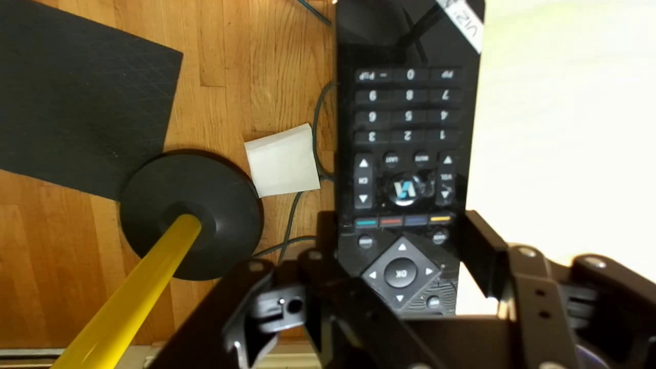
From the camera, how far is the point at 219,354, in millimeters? 83 mm
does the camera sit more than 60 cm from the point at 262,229 Yep
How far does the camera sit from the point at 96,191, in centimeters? 94.2 cm
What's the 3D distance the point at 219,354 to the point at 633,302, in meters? 0.107 m
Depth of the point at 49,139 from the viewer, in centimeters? 90.0 cm
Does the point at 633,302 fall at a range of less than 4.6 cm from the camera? Nope
